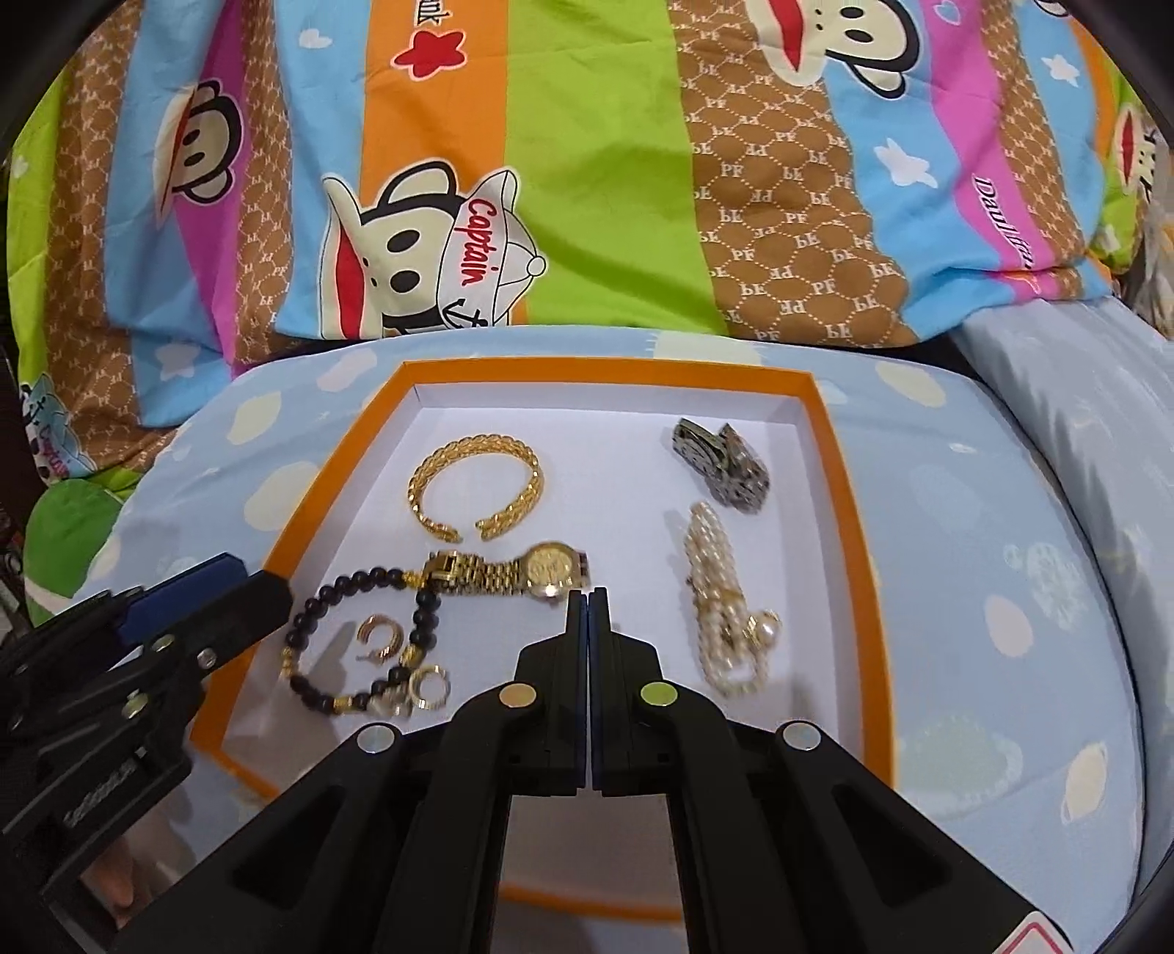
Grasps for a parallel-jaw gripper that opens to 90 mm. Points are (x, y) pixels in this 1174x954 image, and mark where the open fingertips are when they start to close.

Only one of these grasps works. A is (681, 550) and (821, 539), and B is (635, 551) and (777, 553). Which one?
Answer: B

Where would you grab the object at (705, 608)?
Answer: [[661, 593], [765, 582]]

